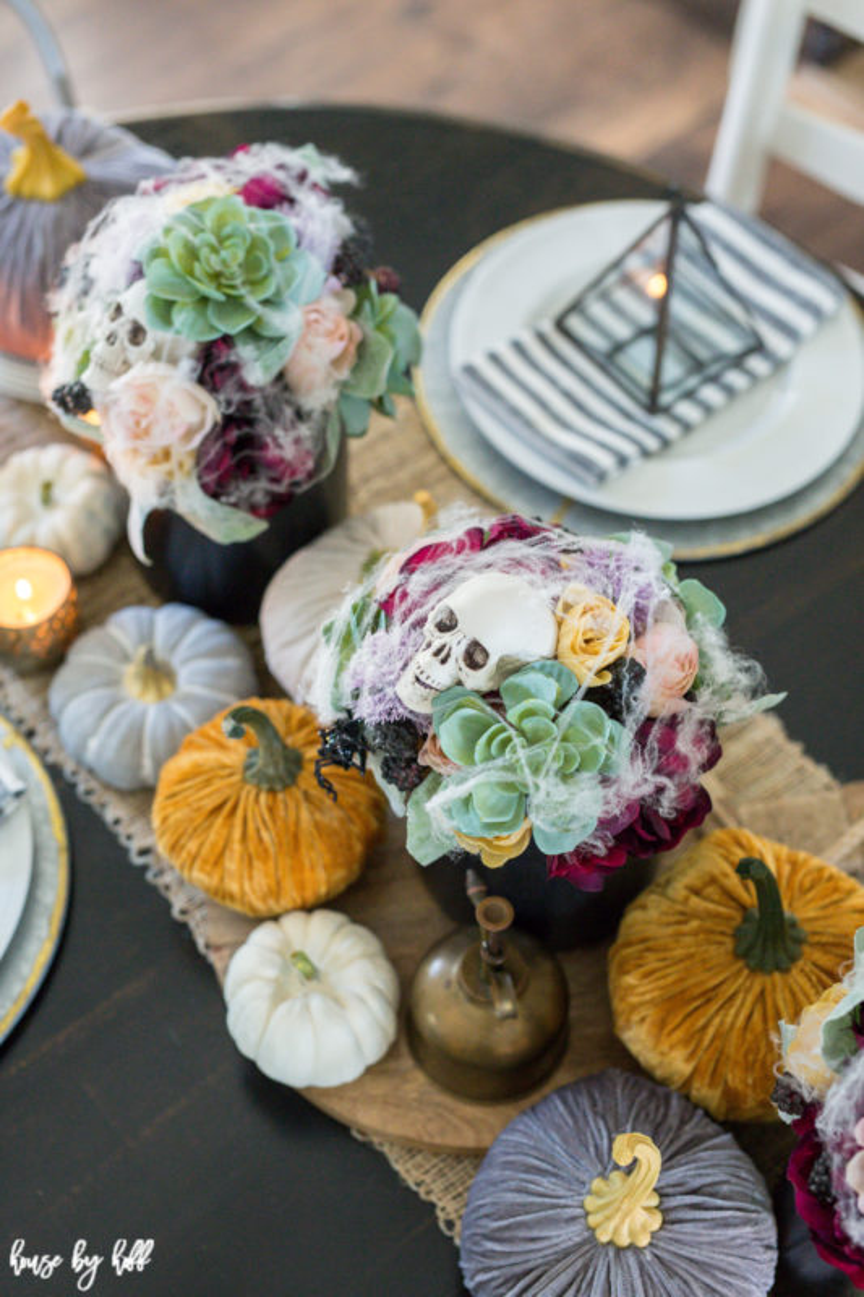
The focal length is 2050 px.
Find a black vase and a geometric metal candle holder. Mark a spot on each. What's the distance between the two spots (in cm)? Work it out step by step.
Black vase: pixel (540, 897), depth ~ 110.0 cm
Geometric metal candle holder: pixel (663, 315), depth ~ 130.6 cm
Offset in the image plane ~ 35.7 cm
Depth offset = 130.6 - 110.0 = 20.6 cm
Total distance = sqrt(offset in the image plane**2 + depth offset**2) = sqrt(35.7**2 + 20.6**2) = 41.2 cm
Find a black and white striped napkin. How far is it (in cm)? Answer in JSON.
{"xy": [602, 406], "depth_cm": 135.2}
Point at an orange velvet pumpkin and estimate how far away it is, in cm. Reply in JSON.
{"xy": [263, 811], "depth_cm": 113.5}
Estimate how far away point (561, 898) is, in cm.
110.5
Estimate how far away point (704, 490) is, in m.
1.32
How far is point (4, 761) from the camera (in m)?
1.23
